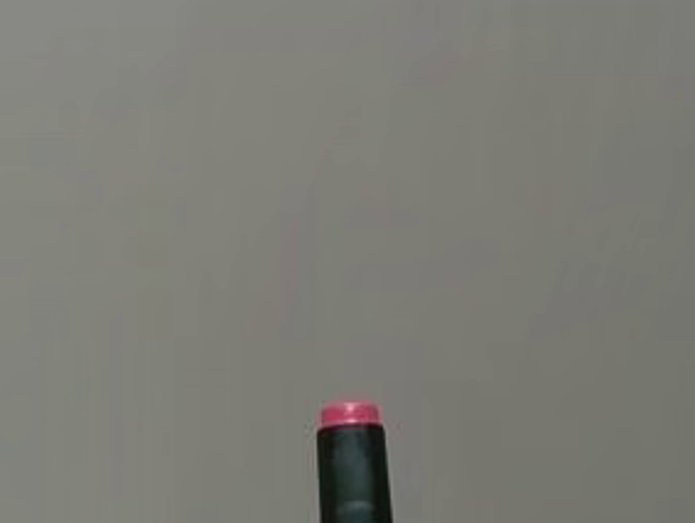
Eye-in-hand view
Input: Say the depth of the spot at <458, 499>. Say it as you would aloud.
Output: twenty-seven centimetres
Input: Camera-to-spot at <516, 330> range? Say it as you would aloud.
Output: twenty-six centimetres
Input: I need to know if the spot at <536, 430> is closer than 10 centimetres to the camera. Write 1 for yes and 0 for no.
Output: 0
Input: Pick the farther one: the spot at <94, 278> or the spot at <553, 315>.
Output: the spot at <94, 278>
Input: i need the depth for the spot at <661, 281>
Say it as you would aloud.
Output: twenty-five centimetres
